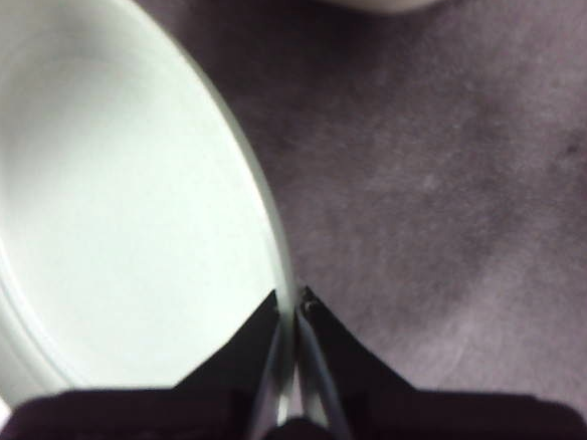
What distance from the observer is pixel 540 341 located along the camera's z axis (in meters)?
0.191

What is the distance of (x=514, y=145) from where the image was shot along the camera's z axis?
0.194 metres

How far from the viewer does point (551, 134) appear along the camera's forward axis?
0.188 metres

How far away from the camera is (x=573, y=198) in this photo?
186 mm

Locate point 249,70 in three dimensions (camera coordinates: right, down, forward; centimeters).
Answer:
(-2.4, -8.1, 24.4)

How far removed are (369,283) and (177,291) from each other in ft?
0.311

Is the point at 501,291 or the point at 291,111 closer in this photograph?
the point at 501,291

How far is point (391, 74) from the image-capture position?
0.213 metres

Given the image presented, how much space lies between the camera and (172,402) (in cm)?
5.6

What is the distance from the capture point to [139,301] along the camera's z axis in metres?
0.187

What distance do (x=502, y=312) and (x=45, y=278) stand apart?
20.6 cm

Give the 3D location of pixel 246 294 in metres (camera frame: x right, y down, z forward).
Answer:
(-0.016, 0.026, 0.159)

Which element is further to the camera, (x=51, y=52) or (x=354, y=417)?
(x=51, y=52)

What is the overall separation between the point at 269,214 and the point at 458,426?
6.8 centimetres

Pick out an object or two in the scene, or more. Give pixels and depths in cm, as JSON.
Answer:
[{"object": "plate", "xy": [112, 195], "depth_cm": 18.2}]

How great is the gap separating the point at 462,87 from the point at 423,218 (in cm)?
6.1

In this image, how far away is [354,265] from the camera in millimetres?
225
